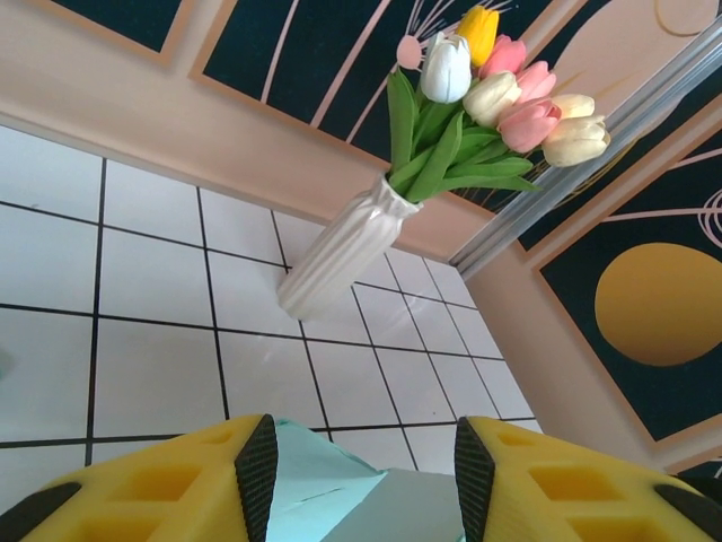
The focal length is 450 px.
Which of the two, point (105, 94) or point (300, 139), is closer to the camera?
point (105, 94)

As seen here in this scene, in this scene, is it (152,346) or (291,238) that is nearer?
(152,346)

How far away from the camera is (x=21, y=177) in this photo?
0.384 metres

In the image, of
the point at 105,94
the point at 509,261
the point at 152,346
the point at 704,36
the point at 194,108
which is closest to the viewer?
the point at 152,346

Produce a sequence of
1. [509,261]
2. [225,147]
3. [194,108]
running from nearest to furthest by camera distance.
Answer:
[194,108]
[225,147]
[509,261]

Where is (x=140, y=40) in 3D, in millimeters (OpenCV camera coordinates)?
(-209, -223, 422)

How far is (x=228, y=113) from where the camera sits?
506mm

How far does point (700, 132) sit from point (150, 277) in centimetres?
75.2

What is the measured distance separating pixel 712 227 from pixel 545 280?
0.242m

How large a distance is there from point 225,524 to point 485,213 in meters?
0.798

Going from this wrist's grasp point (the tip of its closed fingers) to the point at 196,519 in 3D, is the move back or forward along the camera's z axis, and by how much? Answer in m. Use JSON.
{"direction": "back", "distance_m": 0.038}

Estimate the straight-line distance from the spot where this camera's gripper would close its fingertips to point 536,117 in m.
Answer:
0.282

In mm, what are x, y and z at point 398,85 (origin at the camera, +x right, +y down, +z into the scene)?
(30, -139, 330)

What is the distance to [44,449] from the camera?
27.4 cm

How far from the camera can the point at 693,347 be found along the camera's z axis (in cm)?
59.7

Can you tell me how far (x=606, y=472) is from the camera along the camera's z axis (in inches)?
2.60

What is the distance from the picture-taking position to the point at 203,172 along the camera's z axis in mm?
543

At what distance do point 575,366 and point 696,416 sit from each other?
0.534 feet

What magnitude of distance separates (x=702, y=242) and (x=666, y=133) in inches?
7.05

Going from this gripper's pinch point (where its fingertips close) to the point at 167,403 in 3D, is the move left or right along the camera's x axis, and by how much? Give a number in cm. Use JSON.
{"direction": "left", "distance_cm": 14.8}

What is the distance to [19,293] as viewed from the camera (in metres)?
0.324

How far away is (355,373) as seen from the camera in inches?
19.33

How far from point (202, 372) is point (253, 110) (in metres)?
0.304

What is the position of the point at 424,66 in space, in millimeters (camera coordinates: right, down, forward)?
(45, -141, 302)

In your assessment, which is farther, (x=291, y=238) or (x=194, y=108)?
(x=291, y=238)

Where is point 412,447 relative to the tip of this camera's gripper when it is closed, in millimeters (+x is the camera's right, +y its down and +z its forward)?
(55, 150, 377)

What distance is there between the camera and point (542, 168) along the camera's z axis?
0.756 meters
